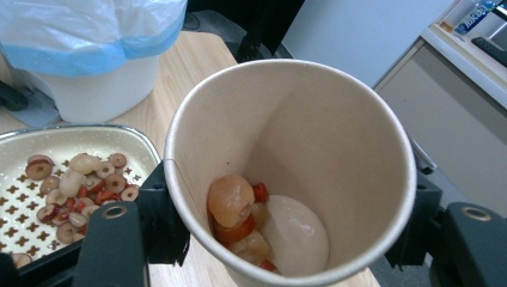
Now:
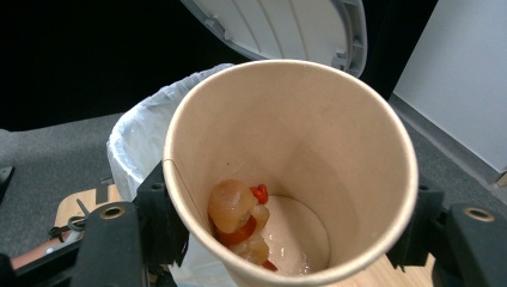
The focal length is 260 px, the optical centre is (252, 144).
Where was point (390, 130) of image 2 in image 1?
on the gripper
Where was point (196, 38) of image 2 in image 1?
out of view
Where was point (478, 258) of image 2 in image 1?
on the gripper
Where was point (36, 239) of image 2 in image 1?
out of view
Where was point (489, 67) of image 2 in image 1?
[350, 35]
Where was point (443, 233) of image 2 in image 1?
on the gripper
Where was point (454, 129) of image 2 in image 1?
hidden
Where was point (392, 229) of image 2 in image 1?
on the gripper
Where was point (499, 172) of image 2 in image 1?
hidden
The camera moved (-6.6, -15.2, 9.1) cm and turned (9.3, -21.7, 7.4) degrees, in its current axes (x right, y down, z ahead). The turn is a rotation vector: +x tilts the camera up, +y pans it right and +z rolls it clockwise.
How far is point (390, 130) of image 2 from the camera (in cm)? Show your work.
In image 1: it moves with the camera, so can't triangulate
Depth ~ 8.0 cm
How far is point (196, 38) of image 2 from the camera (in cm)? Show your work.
In image 1: out of view, so can't triangulate
Depth ~ 115.5 cm
